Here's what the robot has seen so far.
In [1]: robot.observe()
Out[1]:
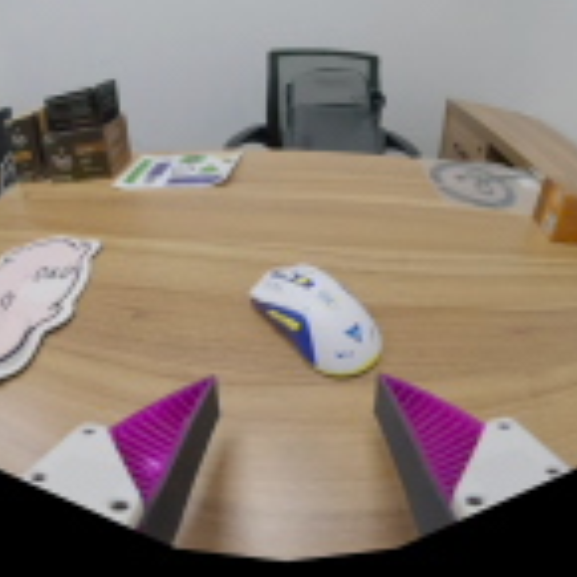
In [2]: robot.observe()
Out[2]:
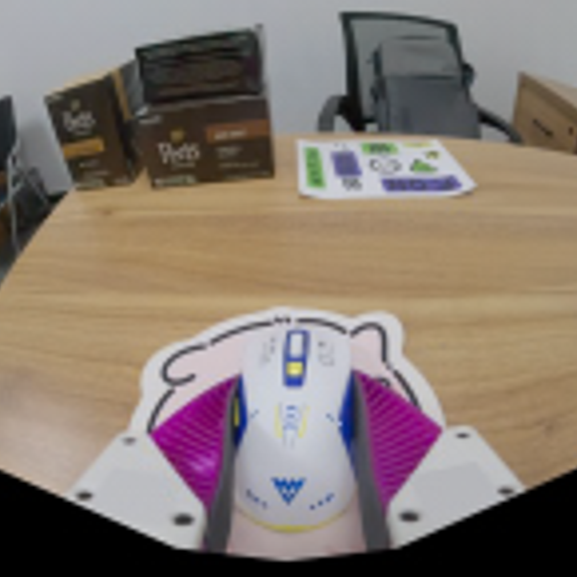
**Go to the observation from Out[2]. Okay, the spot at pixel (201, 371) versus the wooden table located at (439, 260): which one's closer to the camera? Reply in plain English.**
The spot at pixel (201, 371), I think.

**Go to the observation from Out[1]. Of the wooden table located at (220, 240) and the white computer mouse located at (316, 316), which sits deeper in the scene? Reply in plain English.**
That would be the wooden table.

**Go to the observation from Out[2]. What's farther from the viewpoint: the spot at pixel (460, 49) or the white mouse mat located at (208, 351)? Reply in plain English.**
The spot at pixel (460, 49), it's more distant.

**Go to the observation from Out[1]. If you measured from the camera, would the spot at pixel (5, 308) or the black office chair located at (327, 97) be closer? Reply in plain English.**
The spot at pixel (5, 308) is the nearer one.

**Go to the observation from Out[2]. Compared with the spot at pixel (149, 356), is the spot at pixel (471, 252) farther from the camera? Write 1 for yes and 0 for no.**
1

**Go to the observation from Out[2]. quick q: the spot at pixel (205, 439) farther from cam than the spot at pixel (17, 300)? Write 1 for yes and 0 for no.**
0

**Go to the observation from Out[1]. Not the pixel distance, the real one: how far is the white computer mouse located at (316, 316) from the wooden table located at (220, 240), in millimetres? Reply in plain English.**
Best guess: 179 mm.

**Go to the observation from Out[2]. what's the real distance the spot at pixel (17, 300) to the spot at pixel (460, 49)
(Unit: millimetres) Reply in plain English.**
That's roughly 1326 mm.

